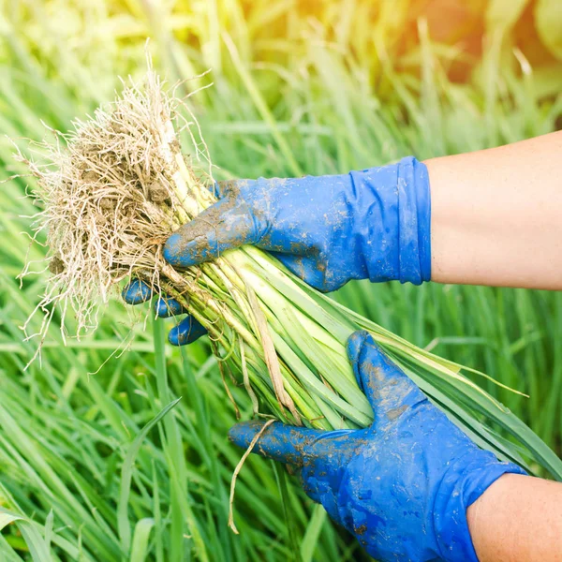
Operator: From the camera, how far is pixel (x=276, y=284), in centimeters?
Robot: 49.9 centimeters.
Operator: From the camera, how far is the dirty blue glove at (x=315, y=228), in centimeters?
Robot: 52.0 centimeters.
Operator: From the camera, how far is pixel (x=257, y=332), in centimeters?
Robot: 48.8 centimeters.
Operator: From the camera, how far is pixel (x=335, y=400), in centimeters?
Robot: 48.7 centimeters.
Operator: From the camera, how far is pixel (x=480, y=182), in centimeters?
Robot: 51.6 centimeters.
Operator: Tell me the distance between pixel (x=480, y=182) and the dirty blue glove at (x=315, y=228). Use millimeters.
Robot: About 107 millimeters, straight-line.
